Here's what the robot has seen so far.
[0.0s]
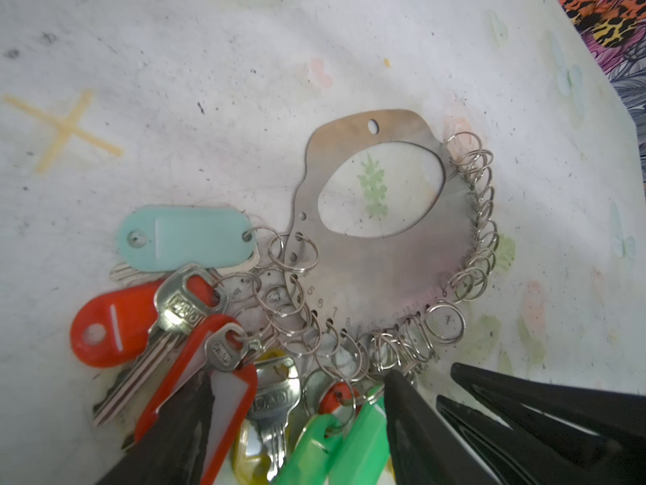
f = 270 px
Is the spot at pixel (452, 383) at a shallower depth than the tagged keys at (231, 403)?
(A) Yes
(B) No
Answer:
B
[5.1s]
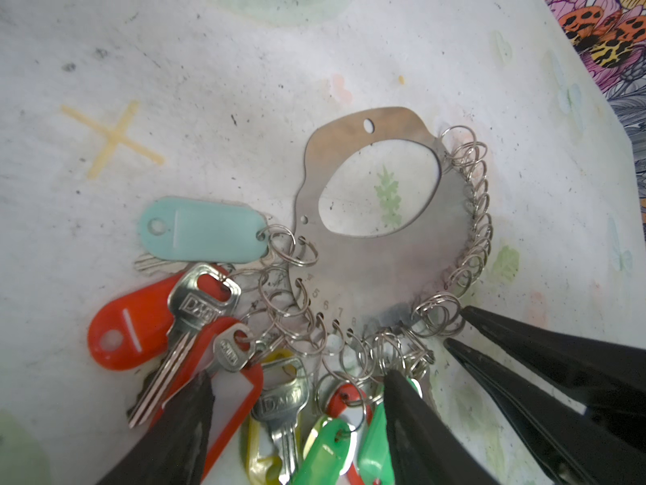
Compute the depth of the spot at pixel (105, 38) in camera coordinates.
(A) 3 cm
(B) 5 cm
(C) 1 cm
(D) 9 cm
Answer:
D
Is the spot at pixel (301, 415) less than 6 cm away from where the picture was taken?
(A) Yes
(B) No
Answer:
B
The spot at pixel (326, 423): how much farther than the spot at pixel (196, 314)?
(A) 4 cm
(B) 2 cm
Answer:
B
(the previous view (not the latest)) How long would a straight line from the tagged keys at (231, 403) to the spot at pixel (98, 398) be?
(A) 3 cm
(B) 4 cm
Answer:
B
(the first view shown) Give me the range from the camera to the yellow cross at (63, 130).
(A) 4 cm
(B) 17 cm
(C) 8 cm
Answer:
C
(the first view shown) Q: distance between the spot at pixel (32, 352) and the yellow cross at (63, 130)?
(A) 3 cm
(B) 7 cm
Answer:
B
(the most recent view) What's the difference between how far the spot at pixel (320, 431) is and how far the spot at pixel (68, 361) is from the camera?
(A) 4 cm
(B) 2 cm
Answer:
A
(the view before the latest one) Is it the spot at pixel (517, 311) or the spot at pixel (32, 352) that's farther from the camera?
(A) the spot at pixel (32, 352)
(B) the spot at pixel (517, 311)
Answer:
B
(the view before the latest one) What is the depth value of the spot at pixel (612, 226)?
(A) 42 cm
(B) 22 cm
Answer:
A
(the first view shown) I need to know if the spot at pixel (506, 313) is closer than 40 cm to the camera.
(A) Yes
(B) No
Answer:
A
